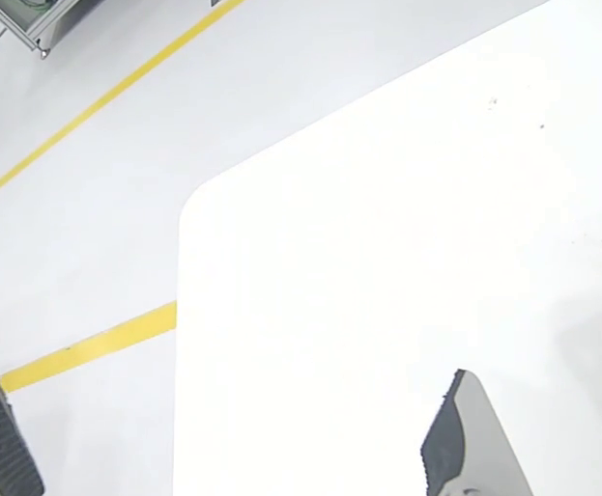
1. What's the depth of point column 341, row 21 in this frame (metres)? Digits only.
1.729
2. Find the distance between point column 341, row 21 and point column 482, row 159. Answer in metres. Digits only.
1.433
3. How far from the camera would you say point column 64, row 305 is (metres)? Digits only.
1.711
4. I'd like to know the distance between point column 295, row 175 and point column 28, row 235. Answer in metres. Digits only.
2.039
5. the camera and point column 295, row 175 less than 1.2 metres apart? (yes/no)
Yes.
6. Point column 28, row 235 is further than point column 435, row 252 by how much (metres)? Digits only.
1.693
